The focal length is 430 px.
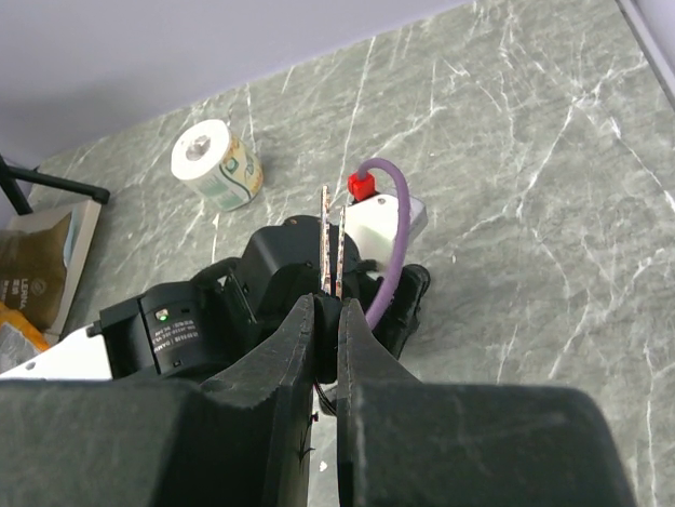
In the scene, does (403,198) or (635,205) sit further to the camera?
(635,205)

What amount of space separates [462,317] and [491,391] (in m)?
0.440

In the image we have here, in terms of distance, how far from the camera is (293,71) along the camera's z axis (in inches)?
29.09

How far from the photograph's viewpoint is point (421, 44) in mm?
648

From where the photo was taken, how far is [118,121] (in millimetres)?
865

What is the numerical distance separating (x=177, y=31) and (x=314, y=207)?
38.8 cm

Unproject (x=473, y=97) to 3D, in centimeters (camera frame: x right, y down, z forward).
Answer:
(18.4, -21.0, 56.9)

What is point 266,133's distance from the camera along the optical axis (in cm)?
69.8

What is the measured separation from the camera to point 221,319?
29.2cm

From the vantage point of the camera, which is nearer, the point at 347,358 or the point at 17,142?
the point at 347,358

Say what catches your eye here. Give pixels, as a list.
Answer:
- key (325,239)

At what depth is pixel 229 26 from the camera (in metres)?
0.685

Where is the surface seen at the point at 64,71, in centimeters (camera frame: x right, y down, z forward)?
(-48.9, -32.5, 75.9)

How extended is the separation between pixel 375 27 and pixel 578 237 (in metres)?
0.474

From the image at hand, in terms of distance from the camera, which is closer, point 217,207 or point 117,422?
point 117,422

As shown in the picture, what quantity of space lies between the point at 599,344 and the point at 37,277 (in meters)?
0.776

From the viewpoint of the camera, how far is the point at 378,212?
0.336 meters

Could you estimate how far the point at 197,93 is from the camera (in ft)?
2.639
